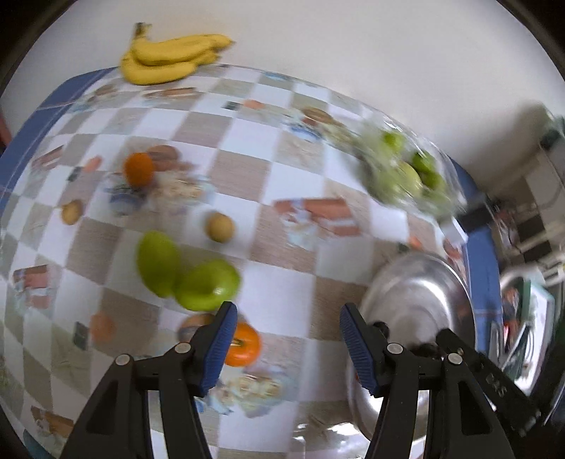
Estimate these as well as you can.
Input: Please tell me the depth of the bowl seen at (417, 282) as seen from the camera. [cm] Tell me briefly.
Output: Relative to the camera, the bowl seen at (417, 282) sits at a depth of 23.3 cm.
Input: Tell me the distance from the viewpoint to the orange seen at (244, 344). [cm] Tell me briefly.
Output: From the lens, the orange seen at (244, 344) is about 14.5 cm away.
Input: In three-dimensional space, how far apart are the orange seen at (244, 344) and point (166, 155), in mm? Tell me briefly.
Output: The straight-line distance between the orange seen at (244, 344) and point (166, 155) is 218 mm.
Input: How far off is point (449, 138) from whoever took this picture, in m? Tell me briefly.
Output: The camera sees point (449, 138) at a depth of 0.369 m.
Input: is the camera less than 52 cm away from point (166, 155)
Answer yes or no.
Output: Yes
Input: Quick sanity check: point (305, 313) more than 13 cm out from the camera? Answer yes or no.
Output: Yes
